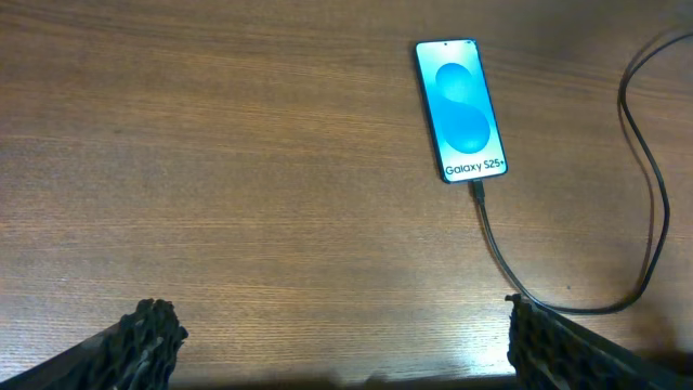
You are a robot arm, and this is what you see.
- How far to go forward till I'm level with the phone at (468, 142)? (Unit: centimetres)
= 28.7
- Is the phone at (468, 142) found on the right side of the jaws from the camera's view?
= yes
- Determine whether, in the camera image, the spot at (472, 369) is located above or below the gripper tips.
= below
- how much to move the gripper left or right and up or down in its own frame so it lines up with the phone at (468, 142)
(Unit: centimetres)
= right: 12.8 / down: 4.0
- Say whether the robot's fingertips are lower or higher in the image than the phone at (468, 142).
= lower
